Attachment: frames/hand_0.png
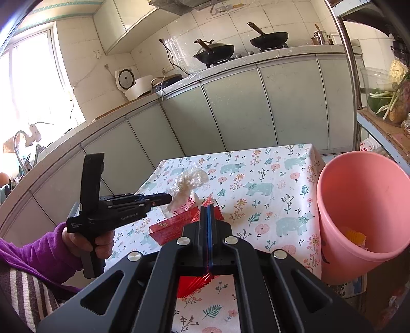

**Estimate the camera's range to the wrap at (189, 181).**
278 mm.

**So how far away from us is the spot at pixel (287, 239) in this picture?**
199 mm.

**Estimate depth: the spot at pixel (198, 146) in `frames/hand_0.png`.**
1297 mm.

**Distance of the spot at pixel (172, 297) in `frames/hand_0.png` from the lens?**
47 mm.

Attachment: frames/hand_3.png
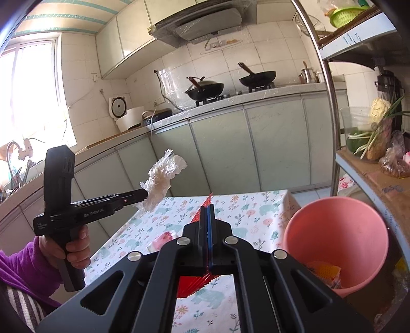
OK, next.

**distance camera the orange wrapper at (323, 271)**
238 mm.

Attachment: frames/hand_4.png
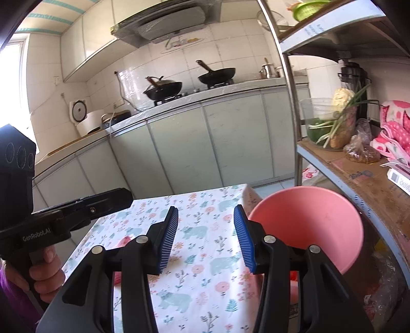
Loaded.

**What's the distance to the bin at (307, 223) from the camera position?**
310 mm.

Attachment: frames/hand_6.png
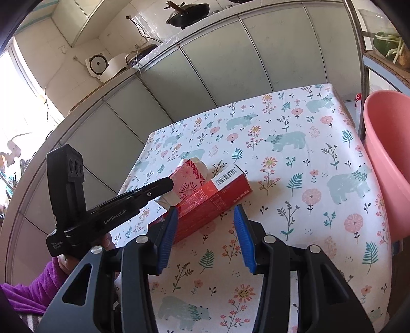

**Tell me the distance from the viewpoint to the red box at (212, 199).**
176 mm.

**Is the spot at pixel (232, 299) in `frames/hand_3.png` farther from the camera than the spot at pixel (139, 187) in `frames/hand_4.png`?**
No.

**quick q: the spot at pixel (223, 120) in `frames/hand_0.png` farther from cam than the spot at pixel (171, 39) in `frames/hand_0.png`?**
No.

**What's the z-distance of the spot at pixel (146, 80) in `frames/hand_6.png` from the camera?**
945 mm.

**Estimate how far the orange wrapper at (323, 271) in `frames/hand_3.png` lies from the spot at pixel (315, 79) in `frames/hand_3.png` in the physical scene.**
1300 mm.

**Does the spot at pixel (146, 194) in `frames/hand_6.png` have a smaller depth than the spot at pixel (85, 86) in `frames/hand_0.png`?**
Yes.

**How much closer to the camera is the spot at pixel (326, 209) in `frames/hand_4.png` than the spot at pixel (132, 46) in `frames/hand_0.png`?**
1050 mm.

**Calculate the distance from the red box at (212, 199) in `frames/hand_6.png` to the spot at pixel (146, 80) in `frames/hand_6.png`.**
1104 mm.

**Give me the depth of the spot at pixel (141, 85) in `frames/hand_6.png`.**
944 mm.

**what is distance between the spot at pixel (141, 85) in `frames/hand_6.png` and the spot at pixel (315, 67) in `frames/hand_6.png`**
1167 mm.

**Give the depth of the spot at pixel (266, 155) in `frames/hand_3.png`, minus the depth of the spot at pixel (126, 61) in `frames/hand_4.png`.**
-244 mm.

